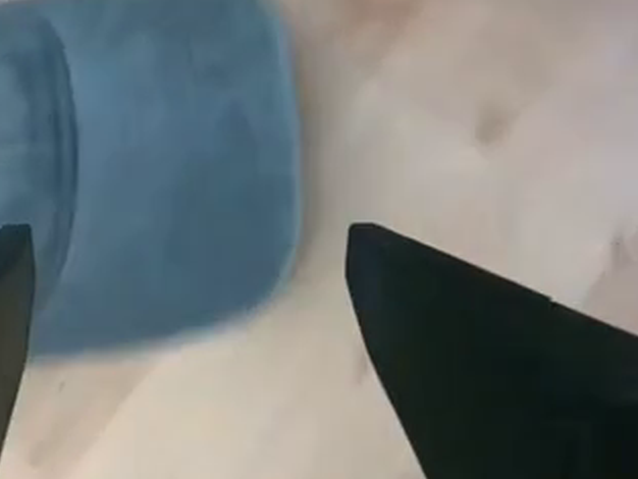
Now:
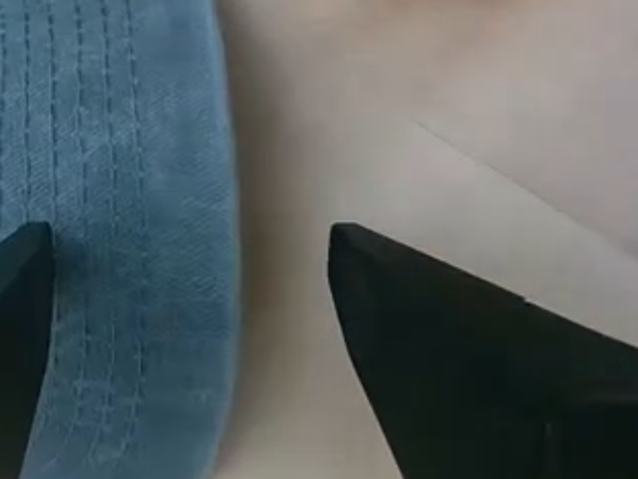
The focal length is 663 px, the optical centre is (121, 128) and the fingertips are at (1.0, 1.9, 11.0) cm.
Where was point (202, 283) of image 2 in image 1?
[283, 166]
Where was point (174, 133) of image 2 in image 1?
[263, 92]
